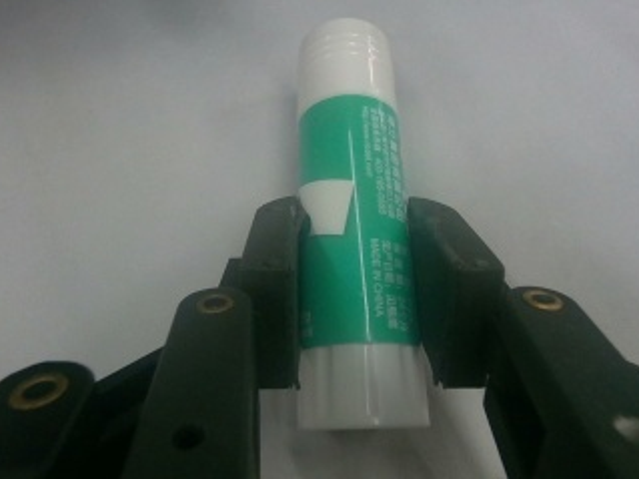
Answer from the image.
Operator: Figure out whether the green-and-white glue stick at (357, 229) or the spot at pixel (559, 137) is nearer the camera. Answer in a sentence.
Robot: From the camera's viewpoint, the closer of the spot at pixel (559, 137) and the green-and-white glue stick at (357, 229) is the green-and-white glue stick at (357, 229).
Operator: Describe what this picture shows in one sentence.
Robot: A green-and-white glue stick sits between the two dark jaws of a gripper, against a plain pale surface.
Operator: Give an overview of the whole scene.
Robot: Two dark gripper fingers reach in from the bottom of the view, one on either side of a white tube with a green label. The label carries white printed text, including the words MADE IN CHINA. The background is a plain, pale grey-white surface with nothing else on it.
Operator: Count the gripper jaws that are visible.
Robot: Two jaws
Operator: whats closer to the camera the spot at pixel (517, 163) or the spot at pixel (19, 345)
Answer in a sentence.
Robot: Between the spot at pixel (517, 163) and the spot at pixel (19, 345), the one more in the foreground is the spot at pixel (19, 345).
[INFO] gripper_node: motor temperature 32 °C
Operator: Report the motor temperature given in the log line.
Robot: The logged motor temperature is 32 °C.
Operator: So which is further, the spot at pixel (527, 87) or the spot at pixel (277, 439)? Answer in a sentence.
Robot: Of the spot at pixel (527, 87) and the spot at pixel (277, 439), the one farther from the camera is the spot at pixel (527, 87).
